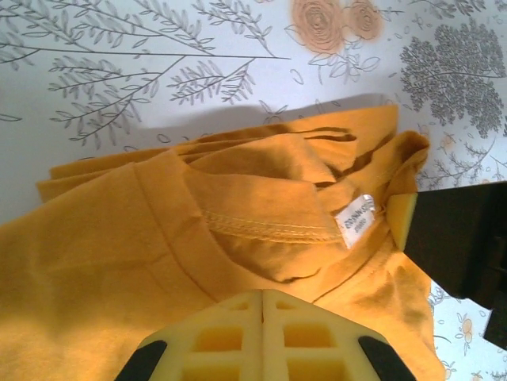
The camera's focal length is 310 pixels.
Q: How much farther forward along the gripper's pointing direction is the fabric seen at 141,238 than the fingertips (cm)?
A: about 2.3 centimeters
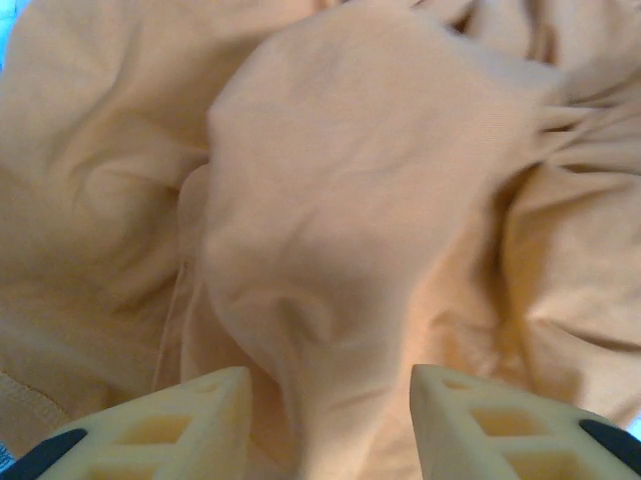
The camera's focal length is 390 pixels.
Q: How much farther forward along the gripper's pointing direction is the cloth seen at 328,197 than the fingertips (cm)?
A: about 4.0 centimeters
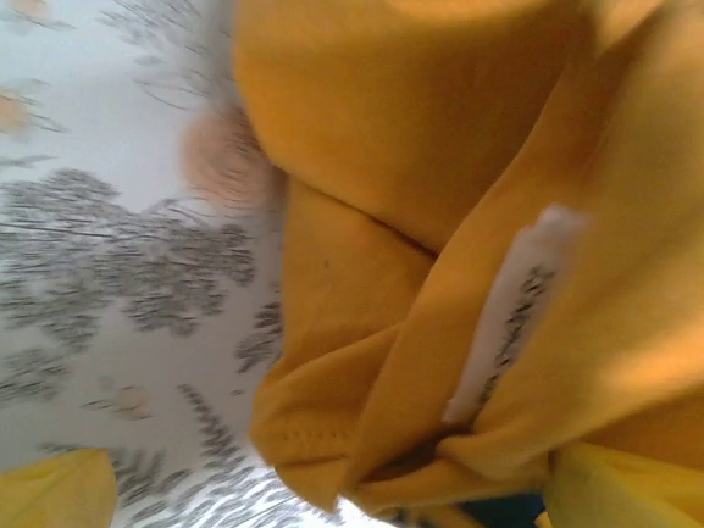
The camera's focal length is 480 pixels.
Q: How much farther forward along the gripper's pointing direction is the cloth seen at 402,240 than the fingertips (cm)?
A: about 6.0 centimeters
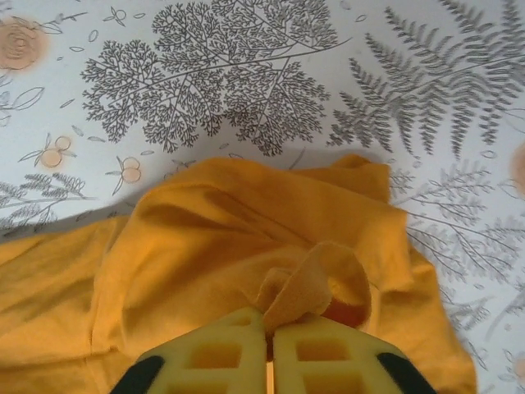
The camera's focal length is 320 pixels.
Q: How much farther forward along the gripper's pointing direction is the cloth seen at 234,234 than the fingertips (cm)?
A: about 5.7 centimeters
